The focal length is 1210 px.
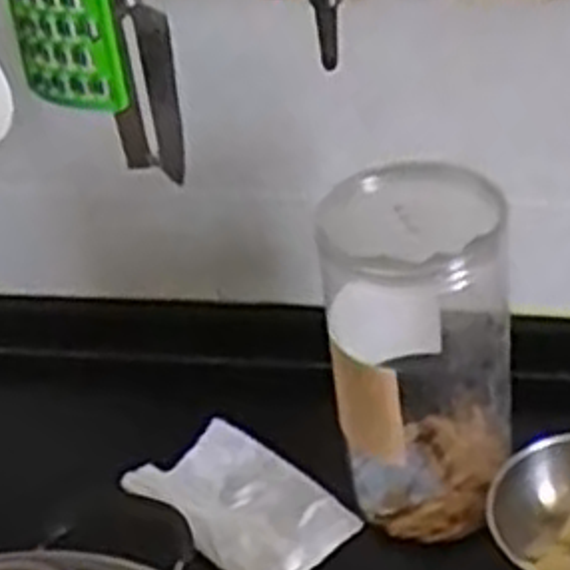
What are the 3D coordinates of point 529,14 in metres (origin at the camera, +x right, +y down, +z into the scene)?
(0.126, -0.139, 0.617)

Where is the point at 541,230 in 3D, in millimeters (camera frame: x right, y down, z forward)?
(156, -33, 728)

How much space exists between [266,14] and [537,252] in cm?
21.7

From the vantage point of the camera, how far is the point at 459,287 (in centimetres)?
59.6

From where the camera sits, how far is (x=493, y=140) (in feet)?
2.26

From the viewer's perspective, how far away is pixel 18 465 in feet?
3.08

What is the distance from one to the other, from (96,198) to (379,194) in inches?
9.41

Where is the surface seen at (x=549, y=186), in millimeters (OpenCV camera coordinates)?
(157, -59, 709)

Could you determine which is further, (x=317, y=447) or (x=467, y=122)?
(x=317, y=447)

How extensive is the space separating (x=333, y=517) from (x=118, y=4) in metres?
0.32

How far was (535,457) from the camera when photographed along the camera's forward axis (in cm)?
66.5

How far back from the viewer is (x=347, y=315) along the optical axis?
0.68 metres

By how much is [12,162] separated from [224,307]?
0.561ft

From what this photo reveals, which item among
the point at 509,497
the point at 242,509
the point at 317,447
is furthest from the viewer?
the point at 317,447

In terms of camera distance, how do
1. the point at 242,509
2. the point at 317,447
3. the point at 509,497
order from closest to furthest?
the point at 509,497
the point at 242,509
the point at 317,447

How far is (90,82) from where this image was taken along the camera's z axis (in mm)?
642

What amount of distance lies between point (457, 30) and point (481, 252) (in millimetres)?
123

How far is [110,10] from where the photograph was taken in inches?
24.14

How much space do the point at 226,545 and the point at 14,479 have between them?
0.938 ft

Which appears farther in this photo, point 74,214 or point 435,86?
point 74,214

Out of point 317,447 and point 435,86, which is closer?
point 435,86

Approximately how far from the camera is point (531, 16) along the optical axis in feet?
2.03

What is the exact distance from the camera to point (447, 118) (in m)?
0.68
